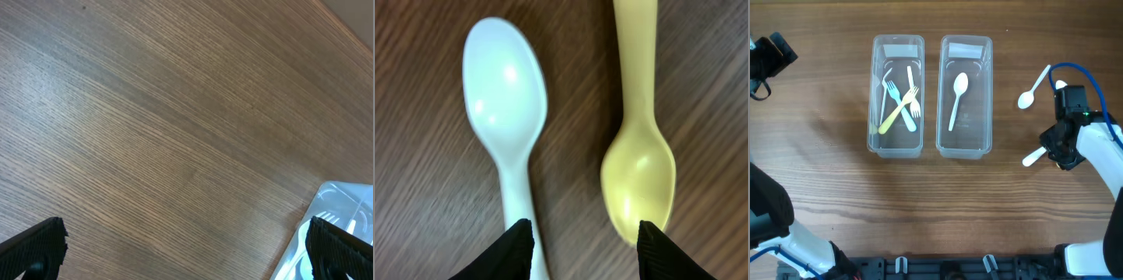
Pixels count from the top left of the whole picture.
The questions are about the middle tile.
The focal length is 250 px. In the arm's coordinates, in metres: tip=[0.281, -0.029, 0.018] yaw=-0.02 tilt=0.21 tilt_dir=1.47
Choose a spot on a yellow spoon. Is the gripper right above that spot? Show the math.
Yellow spoon: at (640, 171)
Where the gripper would land: (583, 200)
Gap right in the picture ≈ 0.024 m
Gap up in the picture ≈ 0.018 m
Picture right, in the arm's axes = (cos(yaw), sin(yaw)) = (cos(-0.02), sin(-0.02)) = (1.000, -0.020)
Picture up, in the arm's axes = (-sin(yaw), cos(yaw)) = (0.020, 1.000)
Move = gap right × picture right + gap up × picture up = 0.024 × (1.000, -0.020) + 0.018 × (0.020, 1.000) = (0.024, 0.018) m
New position = tip + move = (0.281, -0.029) + (0.024, 0.018) = (0.305, -0.011) m
Length of the move = √(0.024² + 0.018²) = 0.030 m
Lined up (within 0.02 m)? 0.030 ≥ 0.02, so no
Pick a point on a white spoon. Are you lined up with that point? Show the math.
White spoon: at (506, 92)
Where the gripper would land: (583, 200)
Gap right in the picture ≈ -0.030 m
Gap up in the picture ≈ 0.051 m
Picture right, in the arm's axes = (cos(yaw), sin(yaw)) = (cos(-0.02), sin(-0.02)) = (1.000, -0.020)
Picture up, in the arm's axes = (-sin(yaw), cos(yaw)) = (0.020, 1.000)
Move = gap right × picture right + gap up × picture up = -0.030 × (1.000, -0.020) + 0.051 × (0.020, 1.000) = (-0.029, 0.052) m
New position = tip + move = (0.281, -0.029) + (-0.029, 0.052) = (0.252, 0.023) m
Length of the move = √((-0.029)² + 0.052²) = 0.060 m
Lined up (within 0.02 m)? 0.060 ≥ 0.02, so no
